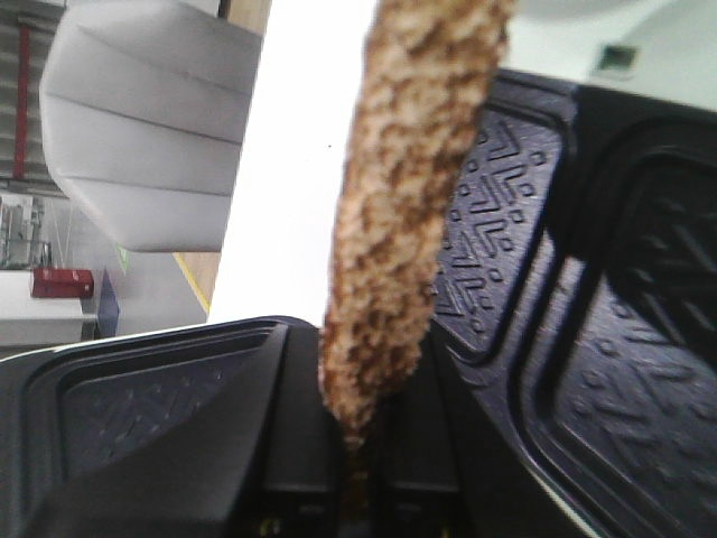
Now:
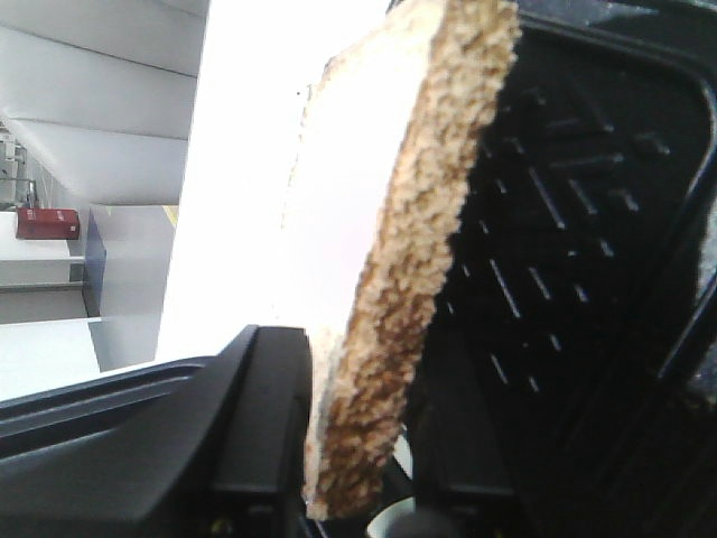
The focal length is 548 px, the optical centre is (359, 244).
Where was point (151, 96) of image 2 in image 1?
[186, 158]
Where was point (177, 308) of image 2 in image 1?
hidden
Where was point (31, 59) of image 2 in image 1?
[85, 126]
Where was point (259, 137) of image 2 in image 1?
[295, 181]
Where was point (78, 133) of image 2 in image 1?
[122, 189]
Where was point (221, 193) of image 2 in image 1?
[261, 228]
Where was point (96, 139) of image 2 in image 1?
[137, 194]
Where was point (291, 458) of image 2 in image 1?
on the gripper
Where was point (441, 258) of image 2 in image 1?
moved
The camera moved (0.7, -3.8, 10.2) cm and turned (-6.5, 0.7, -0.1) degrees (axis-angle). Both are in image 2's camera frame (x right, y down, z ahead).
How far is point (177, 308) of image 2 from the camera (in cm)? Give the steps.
Match in image 1: hidden, so can't triangulate
Depth by eye ≈ 55.0 cm
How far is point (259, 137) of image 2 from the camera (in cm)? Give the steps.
Match in image 1: (295, 181)
Lens distortion: small
Corrected for the turn = (295, 181) rotated by (6.5, -0.7, 0.1) degrees = (287, 117)
Parallax in x = 287 − 259 = 28 px
Pixels from centre = 287 − 359 = -72 px
Depth = (focal length × move right − pixels from centre × move ahead) ÷ parallax = (548 × 0.7 − (-72) × 10.2) ÷ 28 = (383.6 − (-734.4)) ÷ 28 = 1118 ÷ 28 = 39.9 cm
